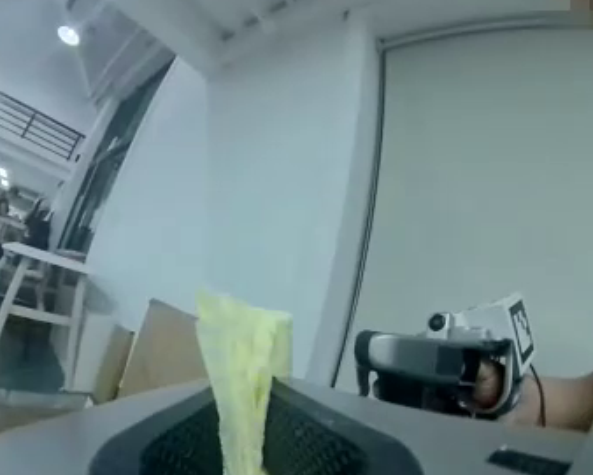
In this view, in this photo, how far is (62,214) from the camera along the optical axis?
3.895 metres

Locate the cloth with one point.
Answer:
(241, 368)

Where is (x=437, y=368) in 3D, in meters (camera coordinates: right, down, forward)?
(0.098, 0.086, 0.163)

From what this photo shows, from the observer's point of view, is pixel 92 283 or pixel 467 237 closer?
pixel 467 237

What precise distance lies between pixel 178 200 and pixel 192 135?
52.1 cm

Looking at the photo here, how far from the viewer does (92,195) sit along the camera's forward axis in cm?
346.1

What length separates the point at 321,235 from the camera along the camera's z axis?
2.893ft

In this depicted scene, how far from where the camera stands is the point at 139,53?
3646 millimetres

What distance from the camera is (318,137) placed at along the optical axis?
1.045 meters

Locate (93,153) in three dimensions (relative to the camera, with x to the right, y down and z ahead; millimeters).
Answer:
(-4156, -1858, 4432)

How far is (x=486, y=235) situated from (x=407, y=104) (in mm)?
671

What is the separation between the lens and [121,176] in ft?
7.204

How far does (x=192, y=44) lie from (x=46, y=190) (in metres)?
5.180

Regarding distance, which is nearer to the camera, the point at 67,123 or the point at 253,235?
the point at 253,235

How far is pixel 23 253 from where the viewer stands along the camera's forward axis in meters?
0.857

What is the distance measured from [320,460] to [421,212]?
0.992m

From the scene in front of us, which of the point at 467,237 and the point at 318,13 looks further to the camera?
the point at 318,13

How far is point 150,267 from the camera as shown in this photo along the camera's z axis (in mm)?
1360
